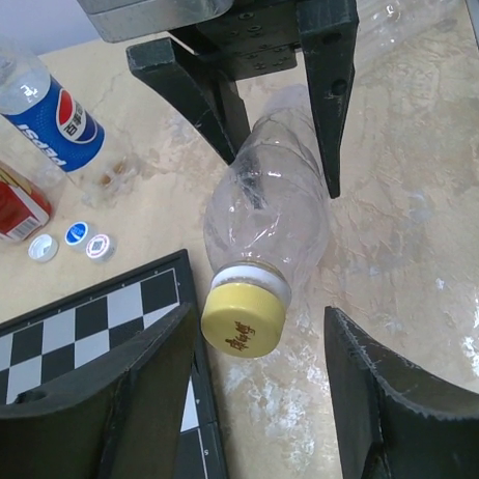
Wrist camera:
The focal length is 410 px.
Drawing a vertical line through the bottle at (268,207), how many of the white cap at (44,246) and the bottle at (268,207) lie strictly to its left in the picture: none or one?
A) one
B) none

A

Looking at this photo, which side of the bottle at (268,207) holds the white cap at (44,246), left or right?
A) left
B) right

A

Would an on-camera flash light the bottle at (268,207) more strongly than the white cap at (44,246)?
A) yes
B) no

A

